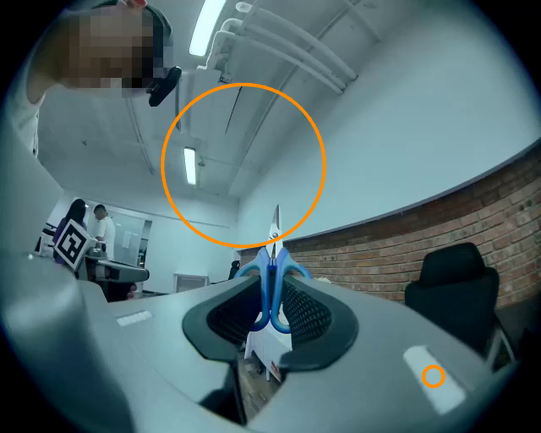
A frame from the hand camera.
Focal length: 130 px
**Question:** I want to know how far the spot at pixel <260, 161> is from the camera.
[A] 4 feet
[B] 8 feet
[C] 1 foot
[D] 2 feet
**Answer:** B

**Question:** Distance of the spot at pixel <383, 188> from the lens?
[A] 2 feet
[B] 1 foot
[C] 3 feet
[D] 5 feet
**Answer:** A

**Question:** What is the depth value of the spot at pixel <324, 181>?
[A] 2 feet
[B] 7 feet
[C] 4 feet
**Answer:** C

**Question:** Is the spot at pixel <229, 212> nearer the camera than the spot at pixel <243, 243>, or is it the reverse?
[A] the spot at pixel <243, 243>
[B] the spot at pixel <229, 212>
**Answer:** A

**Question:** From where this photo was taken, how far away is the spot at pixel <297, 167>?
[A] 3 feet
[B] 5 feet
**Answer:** B

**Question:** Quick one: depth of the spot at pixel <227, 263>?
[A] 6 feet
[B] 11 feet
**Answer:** B

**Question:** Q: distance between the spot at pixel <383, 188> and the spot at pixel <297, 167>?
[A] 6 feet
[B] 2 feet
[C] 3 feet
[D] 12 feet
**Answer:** C

